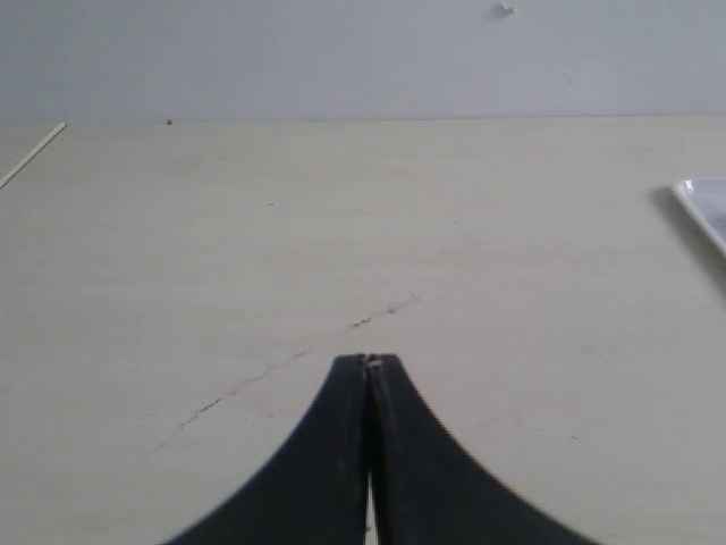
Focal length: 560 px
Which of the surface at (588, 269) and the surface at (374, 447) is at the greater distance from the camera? the surface at (588, 269)
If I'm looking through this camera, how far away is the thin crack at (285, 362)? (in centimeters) 35.3 centimeters
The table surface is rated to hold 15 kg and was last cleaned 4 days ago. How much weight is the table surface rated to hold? 15 kg
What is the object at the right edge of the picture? It is a white tray, only partly in view.
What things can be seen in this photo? A tabletop, a white tray, a thin stick and dark gripper fingers
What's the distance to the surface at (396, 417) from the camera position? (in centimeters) 8.9 centimeters
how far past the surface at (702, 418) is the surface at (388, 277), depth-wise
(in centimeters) 11.1 centimeters
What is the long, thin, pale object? It looks like a thin stick or rod.
